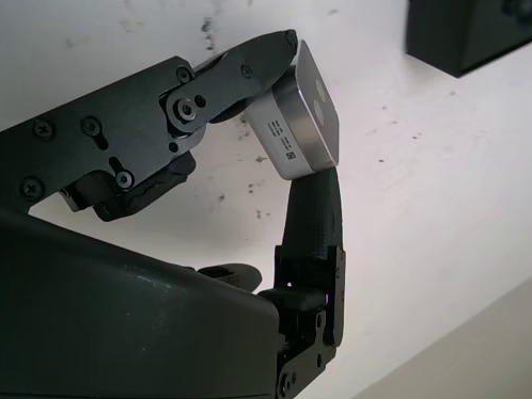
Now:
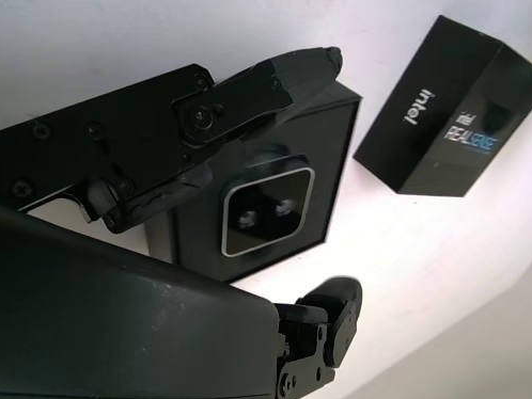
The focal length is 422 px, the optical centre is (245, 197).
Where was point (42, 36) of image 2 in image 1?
out of view
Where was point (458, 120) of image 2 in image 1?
out of view
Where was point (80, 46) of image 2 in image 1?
out of view
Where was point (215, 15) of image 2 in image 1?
out of view
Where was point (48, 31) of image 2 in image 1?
out of view
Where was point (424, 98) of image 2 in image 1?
out of view
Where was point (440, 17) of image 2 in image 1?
out of view
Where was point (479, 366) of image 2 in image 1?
out of view
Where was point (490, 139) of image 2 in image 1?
out of view
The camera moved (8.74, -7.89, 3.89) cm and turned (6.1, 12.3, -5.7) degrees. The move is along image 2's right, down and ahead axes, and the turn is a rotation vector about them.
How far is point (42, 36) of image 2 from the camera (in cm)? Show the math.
In image 1: out of view, so can't triangulate
Depth ≈ 12.5 cm
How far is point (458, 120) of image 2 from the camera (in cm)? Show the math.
In image 1: out of view, so can't triangulate
Depth ≈ 21.5 cm
